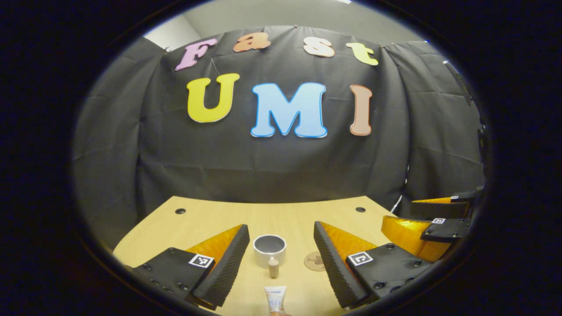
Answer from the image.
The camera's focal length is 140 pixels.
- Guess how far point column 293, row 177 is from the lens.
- 70.0cm
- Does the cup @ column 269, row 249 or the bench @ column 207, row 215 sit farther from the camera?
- the bench
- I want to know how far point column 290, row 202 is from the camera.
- 73.3cm
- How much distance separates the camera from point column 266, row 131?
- 63.3cm
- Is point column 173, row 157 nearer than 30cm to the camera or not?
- no
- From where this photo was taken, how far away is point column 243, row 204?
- 69.6cm
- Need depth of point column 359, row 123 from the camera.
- 63.7cm
